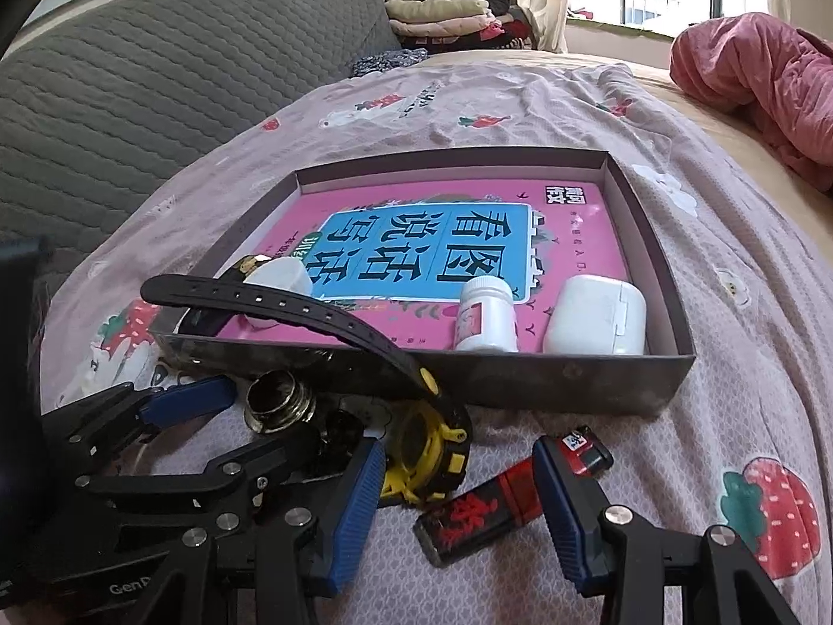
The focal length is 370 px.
Prompt: If you rotated this photo by 180 degrees, would the red-black lighter be the higher of the two, compared with the pink book?
Response: yes

Prompt: When rendering a z-buffer whose values increase with distance from the camera, which has the larger value, the pink book or the small white bottle at pixel (486,322)?
Response: the pink book

